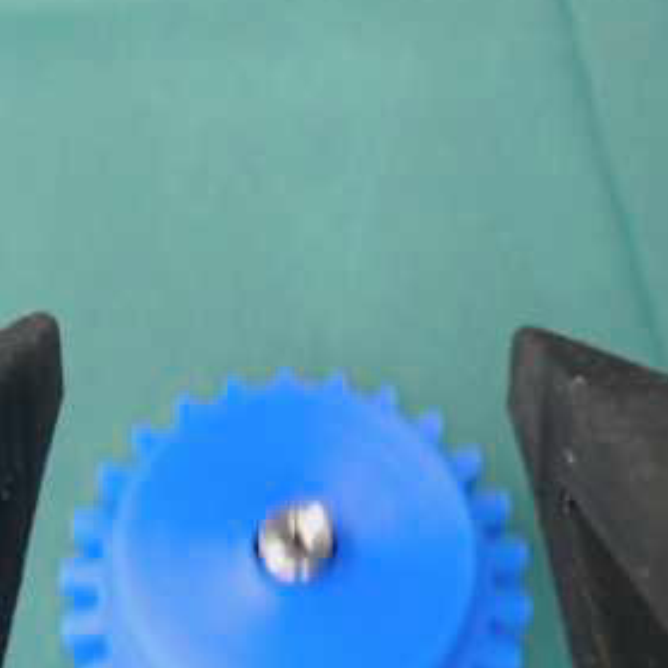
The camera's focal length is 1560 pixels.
the shaft at (298,537) depth value	25 cm
